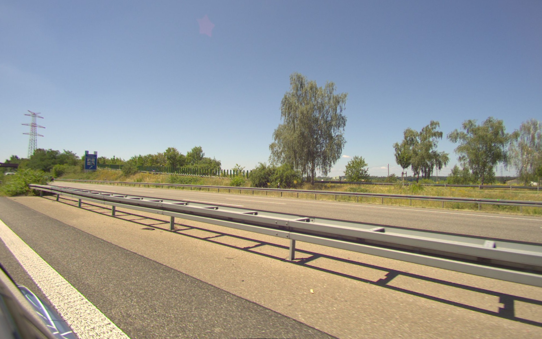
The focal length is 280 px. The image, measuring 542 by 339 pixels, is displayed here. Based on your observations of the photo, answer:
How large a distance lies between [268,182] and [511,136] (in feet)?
113

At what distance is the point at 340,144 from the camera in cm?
3311

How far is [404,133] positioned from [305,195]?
21962 mm

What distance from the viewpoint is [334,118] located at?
3429 cm

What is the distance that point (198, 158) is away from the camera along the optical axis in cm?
6425

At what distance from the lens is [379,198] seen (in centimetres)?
2150

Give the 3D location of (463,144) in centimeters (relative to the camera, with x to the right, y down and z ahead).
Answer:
(2882, -339, 4136)

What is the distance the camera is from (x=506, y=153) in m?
40.5

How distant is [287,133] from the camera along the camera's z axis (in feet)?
121

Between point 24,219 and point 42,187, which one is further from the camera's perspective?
point 42,187

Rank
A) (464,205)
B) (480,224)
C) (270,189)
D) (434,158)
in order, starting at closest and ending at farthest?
(480,224)
(464,205)
(270,189)
(434,158)

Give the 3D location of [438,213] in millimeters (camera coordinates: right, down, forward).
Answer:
(9509, 2401, 15617)

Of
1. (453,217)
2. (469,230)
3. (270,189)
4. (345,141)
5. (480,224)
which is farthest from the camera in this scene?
(345,141)

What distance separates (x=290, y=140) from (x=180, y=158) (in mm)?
41947

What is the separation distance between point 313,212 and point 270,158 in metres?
33.7

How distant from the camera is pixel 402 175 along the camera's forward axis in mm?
32377

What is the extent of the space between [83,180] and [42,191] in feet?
231

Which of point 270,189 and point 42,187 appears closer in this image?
point 42,187

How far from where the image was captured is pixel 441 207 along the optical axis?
20.6 metres

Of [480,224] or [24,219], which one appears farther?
[480,224]

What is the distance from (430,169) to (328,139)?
16805mm

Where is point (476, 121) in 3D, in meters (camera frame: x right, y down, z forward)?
(30.89, -6.78, 41.45)

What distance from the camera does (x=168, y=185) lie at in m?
42.2
